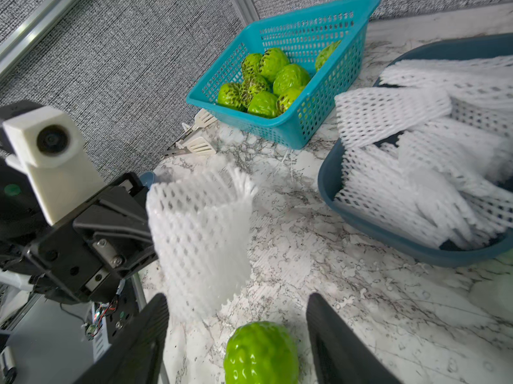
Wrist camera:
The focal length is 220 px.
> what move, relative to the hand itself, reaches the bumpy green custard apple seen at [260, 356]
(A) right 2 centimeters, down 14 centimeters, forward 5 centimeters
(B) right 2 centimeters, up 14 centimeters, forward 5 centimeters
(A)
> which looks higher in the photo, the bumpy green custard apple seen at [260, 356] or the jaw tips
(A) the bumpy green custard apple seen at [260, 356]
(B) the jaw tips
(B)
